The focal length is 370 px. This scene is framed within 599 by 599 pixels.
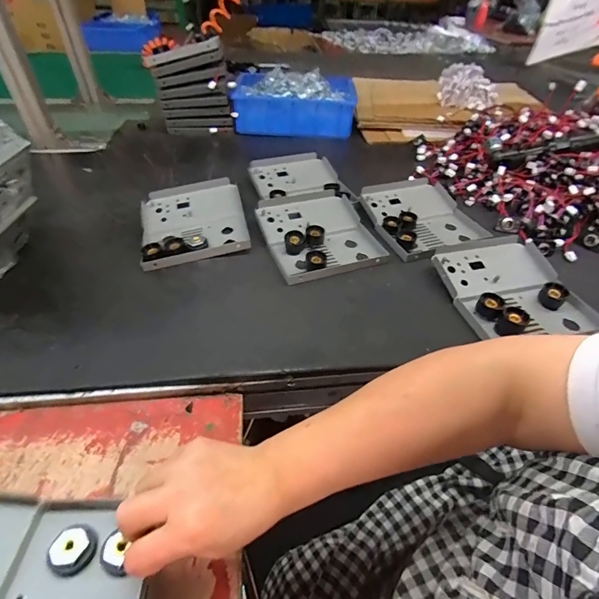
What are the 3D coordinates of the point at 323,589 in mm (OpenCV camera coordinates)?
(25, 300, 380)

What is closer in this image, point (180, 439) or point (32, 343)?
point (180, 439)

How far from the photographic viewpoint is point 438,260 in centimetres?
50.2

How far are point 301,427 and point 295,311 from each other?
7.98 inches

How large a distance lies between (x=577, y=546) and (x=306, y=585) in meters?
0.35

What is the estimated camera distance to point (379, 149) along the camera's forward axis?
0.85 meters

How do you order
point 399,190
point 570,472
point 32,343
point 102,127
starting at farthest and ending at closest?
1. point 102,127
2. point 399,190
3. point 32,343
4. point 570,472

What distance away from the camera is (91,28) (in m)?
2.17

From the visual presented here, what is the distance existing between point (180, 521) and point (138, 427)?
6.32 inches

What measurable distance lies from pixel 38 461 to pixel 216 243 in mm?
349

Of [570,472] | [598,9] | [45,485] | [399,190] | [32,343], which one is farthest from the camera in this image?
[598,9]

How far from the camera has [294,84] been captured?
89.5cm

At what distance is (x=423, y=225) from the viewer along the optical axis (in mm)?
609

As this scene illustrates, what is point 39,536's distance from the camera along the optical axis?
267 millimetres

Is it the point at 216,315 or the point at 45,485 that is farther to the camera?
the point at 216,315

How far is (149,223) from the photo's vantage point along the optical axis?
0.60m

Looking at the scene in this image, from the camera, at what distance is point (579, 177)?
664 mm

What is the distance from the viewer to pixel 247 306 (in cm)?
47.8

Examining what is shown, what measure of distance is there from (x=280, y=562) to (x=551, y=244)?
0.59 meters

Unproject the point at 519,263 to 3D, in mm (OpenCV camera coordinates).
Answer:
(312, -51, 521)

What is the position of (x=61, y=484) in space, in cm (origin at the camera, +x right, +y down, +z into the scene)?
(-21.1, 16.4, 32.6)

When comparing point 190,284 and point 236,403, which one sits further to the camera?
point 190,284
